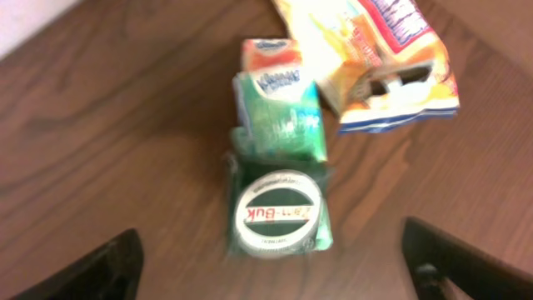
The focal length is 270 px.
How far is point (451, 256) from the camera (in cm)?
7.1
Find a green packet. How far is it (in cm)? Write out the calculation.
Location: (278, 227)
Edge pixels: (280, 161), (280, 256)
Size in the image = 256 − 161 = 95 px
Physical size ≈ 6.7 cm
Depth = focal length × physical size / size in the image = 270 × 6.7 / 95 = 19.0 cm
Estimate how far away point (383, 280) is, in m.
0.238
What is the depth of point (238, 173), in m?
0.179
